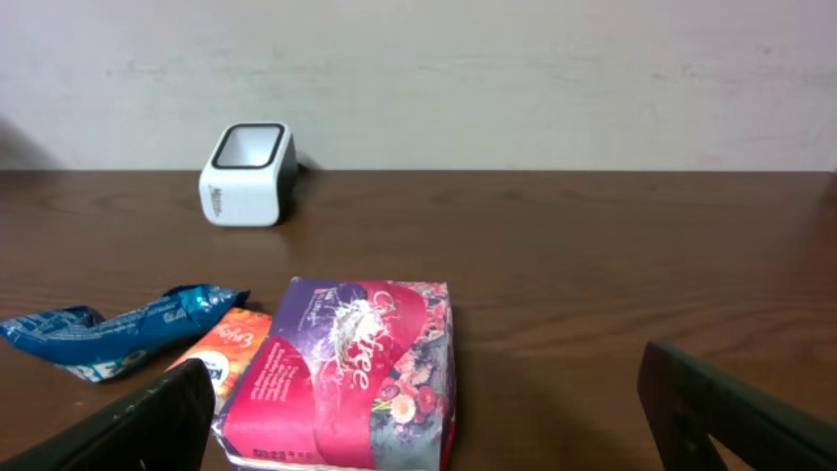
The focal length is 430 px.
Suppose the picture is mirrored top-to-bottom. Is the blue wrapper then to the left or right of the red-and-purple snack packet seen at <341, 401>? Format: JSON
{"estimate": "left"}
Is it false that the blue wrapper sits left of the photo's centre? Format: JSON
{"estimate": "no"}
